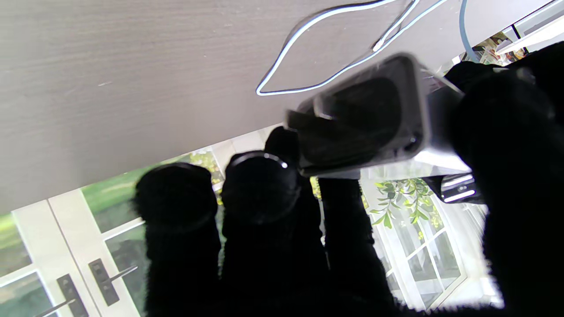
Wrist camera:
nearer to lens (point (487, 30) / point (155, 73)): Point (155, 73)
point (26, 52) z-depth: 12.0 centimeters
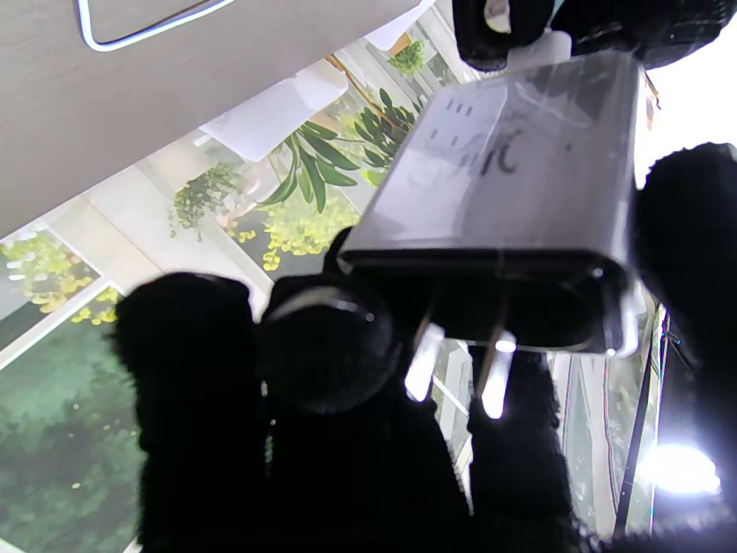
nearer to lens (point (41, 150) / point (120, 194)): Point (41, 150)
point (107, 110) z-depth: 33.8 centimeters
